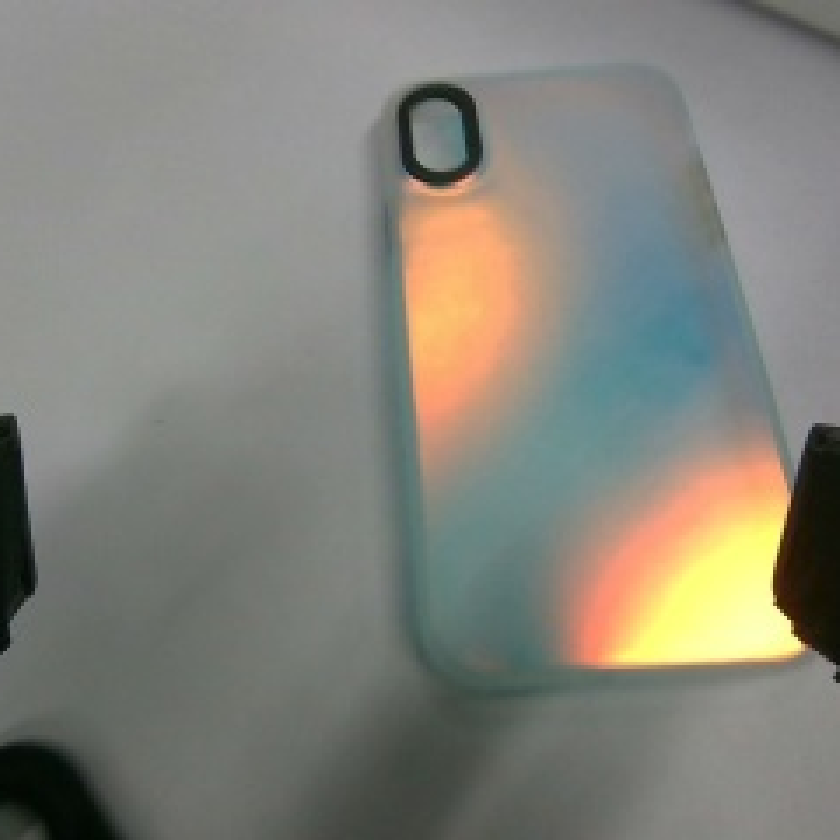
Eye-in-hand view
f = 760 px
**Question:** Would the iridescent phone case @ (593, 428) go between two walls 5.7 centimeters apart? Reply YES or NO.
**Answer:** NO.

